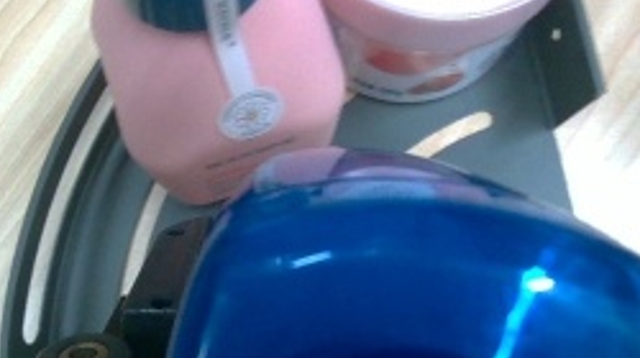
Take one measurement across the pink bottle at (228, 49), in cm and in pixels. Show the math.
Physical size ≈ 6.2 cm
Endpoints: (108, 84), (325, 22)
Size in pixels = √((325 - 108)² + (84 - 22)²) = 226 px
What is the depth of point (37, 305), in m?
0.218
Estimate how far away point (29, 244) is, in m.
0.198
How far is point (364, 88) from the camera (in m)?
0.225
